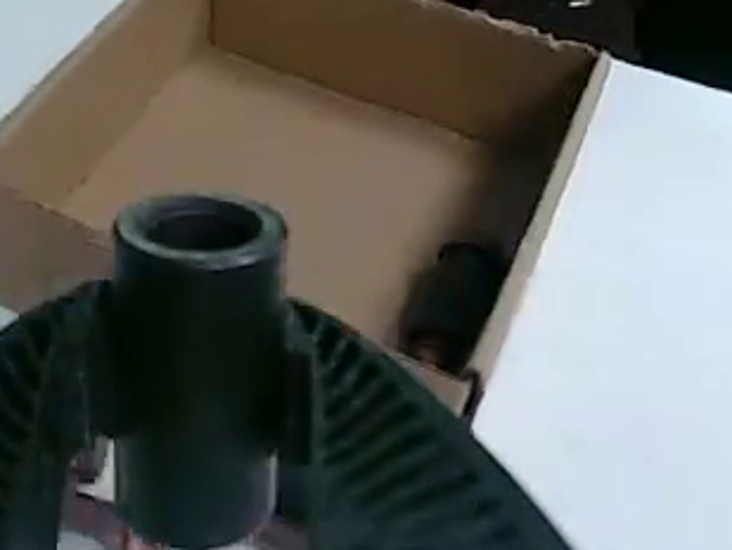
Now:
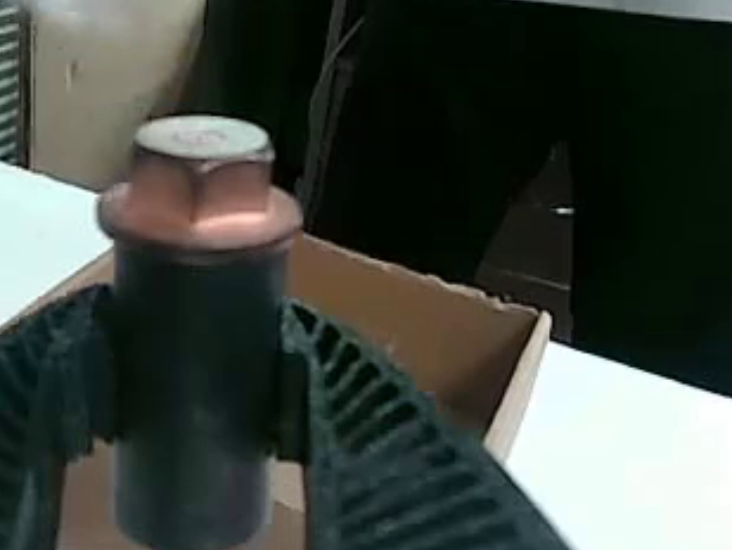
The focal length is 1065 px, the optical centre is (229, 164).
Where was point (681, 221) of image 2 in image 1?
out of view
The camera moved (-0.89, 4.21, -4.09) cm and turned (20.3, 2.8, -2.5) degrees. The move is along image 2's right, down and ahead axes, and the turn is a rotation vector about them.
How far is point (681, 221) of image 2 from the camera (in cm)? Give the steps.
In image 1: out of view, so can't triangulate
Depth ≈ 78.9 cm
